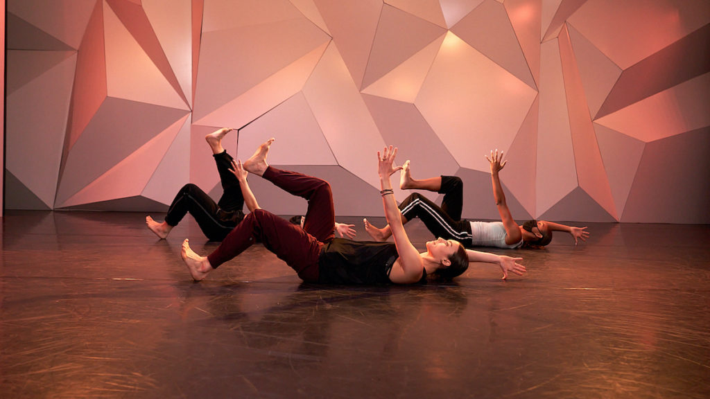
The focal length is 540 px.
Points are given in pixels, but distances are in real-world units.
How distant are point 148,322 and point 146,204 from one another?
6460mm

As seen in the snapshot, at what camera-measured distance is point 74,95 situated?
8.05 metres

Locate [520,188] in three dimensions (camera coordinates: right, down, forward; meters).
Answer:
(2.60, -0.18, 8.54)

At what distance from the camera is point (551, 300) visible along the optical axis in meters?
2.68

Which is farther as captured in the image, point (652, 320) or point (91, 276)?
point (91, 276)

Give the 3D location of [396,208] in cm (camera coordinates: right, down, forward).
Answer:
(21, 5, 272)

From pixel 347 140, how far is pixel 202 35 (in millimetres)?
2698

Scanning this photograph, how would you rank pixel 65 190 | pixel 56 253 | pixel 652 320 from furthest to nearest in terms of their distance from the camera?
pixel 65 190, pixel 56 253, pixel 652 320

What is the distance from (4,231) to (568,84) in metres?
7.68

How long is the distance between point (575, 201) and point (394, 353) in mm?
7488

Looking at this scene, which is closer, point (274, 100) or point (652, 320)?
point (652, 320)

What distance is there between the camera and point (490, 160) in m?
4.41

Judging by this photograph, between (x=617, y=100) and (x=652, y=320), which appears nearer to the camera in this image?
(x=652, y=320)

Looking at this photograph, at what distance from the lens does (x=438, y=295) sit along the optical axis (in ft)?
9.06

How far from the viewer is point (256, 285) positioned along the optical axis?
9.46 feet

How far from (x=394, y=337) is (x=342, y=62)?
23.0ft

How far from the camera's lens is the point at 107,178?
26.3 ft

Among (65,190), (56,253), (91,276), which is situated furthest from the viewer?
(65,190)

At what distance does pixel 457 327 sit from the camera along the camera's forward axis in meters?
2.16

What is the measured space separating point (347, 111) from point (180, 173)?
2.72m

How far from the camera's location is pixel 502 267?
122 inches

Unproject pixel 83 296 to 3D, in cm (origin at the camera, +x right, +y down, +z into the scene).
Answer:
(-125, 45, 251)

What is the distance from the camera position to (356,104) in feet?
27.9
